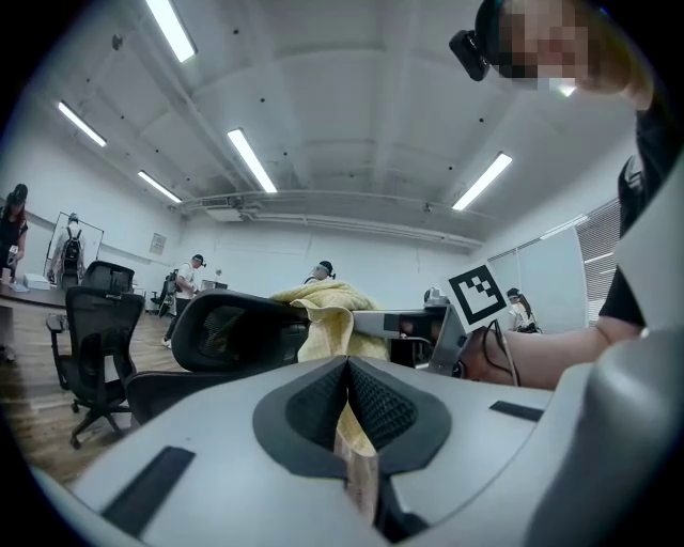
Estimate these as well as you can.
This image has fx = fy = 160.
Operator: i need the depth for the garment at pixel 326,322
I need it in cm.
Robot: 18.5 centimetres
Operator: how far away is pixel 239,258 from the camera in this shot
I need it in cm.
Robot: 353.9 centimetres
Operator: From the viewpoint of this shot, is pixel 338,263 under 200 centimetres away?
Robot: no
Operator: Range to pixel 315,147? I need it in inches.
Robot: 95.3 inches
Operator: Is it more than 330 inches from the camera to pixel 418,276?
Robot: no
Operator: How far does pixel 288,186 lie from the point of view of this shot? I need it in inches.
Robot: 130.7 inches
